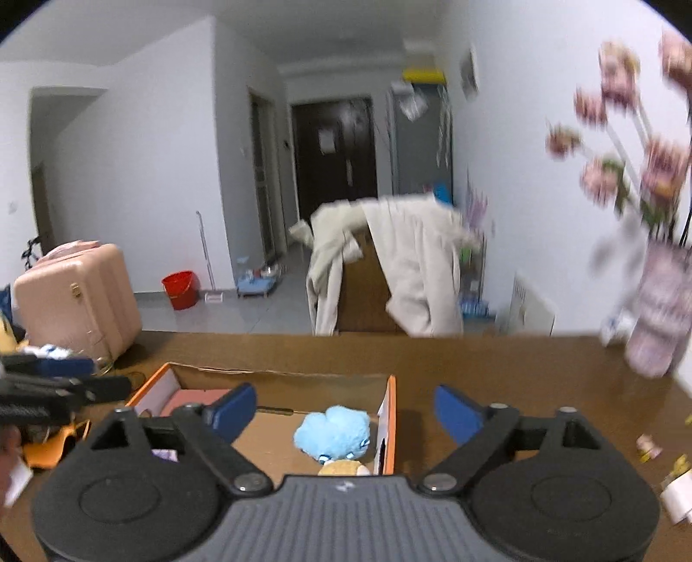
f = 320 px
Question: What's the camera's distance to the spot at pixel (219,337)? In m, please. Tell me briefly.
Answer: 0.63 meters.

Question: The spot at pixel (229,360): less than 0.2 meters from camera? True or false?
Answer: false

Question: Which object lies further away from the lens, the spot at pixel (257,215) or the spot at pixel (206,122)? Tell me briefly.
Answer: The spot at pixel (257,215), I'd say.

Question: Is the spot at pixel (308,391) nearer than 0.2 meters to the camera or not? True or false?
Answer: false

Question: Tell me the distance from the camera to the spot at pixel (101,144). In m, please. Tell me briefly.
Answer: Roughly 2.24 meters from the viewpoint.

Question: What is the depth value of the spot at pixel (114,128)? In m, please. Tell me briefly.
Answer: Roughly 2.18 meters.

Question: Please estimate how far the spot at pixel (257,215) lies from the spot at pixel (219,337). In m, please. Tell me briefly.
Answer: About 2.98 meters, straight-line.

